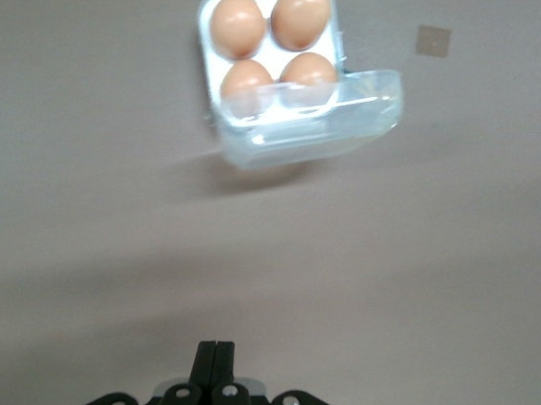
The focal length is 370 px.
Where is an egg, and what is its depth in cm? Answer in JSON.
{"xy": [300, 12], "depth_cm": 24.8}
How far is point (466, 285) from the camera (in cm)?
34.3
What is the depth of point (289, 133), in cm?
24.1
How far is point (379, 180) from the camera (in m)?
0.322
